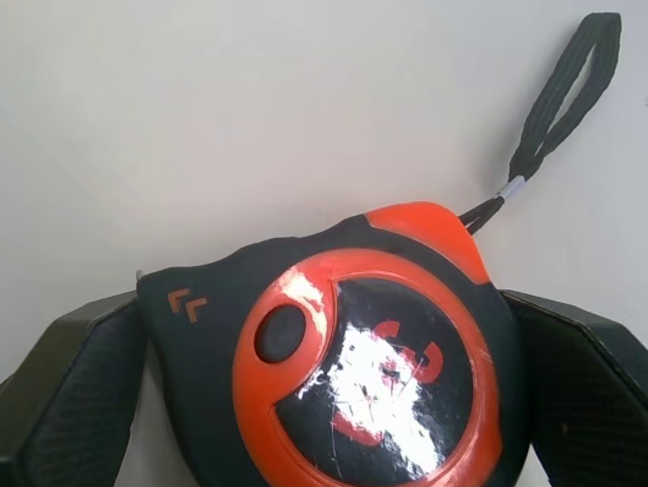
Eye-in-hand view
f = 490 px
<question>Q: distance between the spot at pixel (439, 298) and the orange-and-black tape measure @ (365, 379)?</question>
<answer>approx. 1.9 cm</answer>
<question>please estimate depth for the orange-and-black tape measure @ (365, 379)</question>
<answer>approx. 7.6 cm</answer>
<question>Give me the depth of the spot at pixel (391, 339).</question>
<answer>approx. 7.9 cm</answer>
<question>Which is farther away in this picture, the spot at pixel (489, 193) or the spot at pixel (90, 428)?</question>
<answer>the spot at pixel (489, 193)</answer>
